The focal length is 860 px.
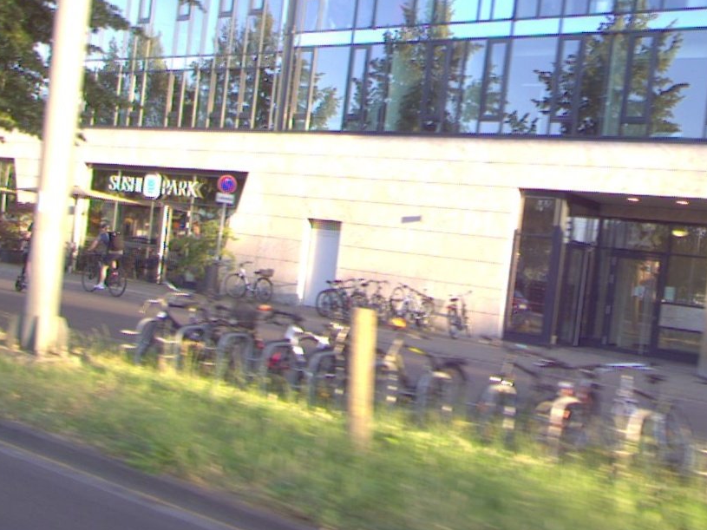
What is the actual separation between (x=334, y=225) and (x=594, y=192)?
8.17 m

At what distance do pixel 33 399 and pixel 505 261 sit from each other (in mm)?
14400

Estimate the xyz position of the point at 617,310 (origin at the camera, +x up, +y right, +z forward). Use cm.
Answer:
(-122, 734, 2303)

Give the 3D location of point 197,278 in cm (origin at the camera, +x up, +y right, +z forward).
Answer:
(-45, -486, 2833)

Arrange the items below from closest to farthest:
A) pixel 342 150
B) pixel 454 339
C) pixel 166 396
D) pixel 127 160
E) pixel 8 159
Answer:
1. pixel 166 396
2. pixel 454 339
3. pixel 342 150
4. pixel 127 160
5. pixel 8 159

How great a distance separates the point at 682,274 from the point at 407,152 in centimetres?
872

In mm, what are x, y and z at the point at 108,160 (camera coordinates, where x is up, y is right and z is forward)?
(3450, -8280, 31200)

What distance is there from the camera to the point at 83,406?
753cm

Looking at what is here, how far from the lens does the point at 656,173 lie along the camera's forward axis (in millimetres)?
18327

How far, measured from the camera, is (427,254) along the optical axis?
2222cm

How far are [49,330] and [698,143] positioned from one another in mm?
13883

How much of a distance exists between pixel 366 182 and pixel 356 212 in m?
0.82

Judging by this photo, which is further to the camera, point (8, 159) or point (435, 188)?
point (8, 159)

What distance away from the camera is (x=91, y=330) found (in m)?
16.0

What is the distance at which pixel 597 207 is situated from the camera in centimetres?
2131

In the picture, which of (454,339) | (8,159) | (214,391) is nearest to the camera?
(214,391)

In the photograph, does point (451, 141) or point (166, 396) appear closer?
point (166, 396)

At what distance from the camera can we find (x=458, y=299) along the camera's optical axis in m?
21.5

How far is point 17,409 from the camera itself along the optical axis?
744 centimetres

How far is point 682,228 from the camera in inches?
800

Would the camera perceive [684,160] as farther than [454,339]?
No

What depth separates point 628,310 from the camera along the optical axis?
23.5 metres

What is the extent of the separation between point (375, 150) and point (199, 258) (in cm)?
607
